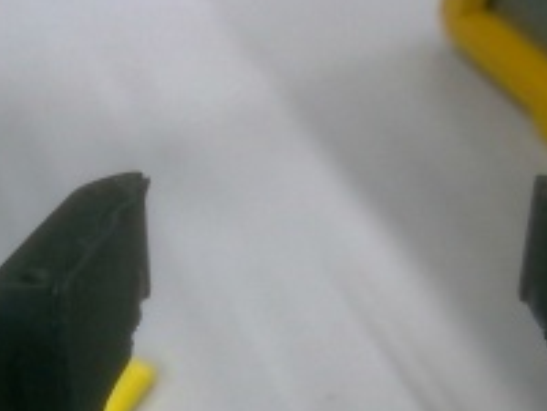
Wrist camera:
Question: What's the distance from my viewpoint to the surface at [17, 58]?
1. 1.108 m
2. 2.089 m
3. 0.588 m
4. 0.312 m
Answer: 4

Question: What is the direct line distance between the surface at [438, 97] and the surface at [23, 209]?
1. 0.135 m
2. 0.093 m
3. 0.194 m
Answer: 3

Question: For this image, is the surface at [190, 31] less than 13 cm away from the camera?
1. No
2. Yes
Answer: 1

